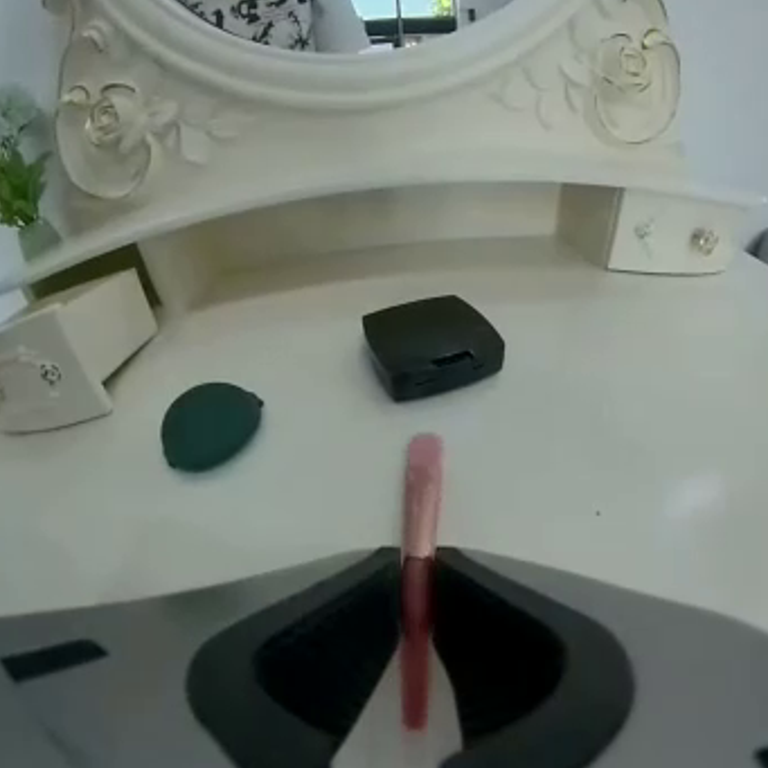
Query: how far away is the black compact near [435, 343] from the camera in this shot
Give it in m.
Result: 0.173 m.
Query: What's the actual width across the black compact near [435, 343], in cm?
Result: 6.7 cm.
